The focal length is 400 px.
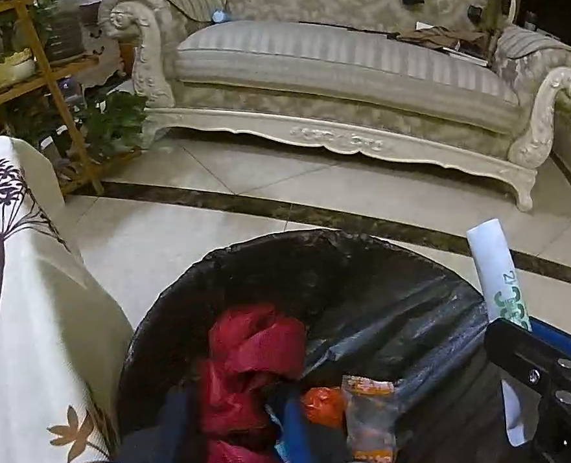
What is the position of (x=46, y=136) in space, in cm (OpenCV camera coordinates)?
(-79.5, -36.1, 116.5)

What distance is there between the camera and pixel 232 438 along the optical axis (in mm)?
92

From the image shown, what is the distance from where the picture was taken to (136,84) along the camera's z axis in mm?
1419

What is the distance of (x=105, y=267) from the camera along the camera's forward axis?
1.03 meters

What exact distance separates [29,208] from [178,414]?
0.668 feet

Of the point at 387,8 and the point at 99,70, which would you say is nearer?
the point at 387,8

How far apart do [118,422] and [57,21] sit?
4.020ft

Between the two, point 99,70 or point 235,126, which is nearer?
point 235,126

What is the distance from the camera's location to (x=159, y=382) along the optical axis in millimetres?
232

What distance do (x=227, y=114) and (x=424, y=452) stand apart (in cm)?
139.2

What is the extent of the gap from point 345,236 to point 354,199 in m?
1.06

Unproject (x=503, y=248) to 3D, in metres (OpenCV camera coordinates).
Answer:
(0.090, 0.003, 0.147)

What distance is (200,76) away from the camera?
1.35m

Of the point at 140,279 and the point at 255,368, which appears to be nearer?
the point at 255,368

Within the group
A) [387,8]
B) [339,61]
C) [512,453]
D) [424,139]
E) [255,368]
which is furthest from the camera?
[387,8]

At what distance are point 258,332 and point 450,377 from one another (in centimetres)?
21.5

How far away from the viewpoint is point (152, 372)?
230mm

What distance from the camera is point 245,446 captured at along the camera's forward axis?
9.3cm

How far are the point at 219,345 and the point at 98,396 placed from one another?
0.09 meters

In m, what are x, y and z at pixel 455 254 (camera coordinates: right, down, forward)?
(0.545, 0.056, 1.189)

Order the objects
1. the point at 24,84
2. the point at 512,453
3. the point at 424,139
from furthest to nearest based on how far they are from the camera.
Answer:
1. the point at 424,139
2. the point at 24,84
3. the point at 512,453

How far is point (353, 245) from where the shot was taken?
327 millimetres

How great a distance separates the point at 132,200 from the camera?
1284 millimetres
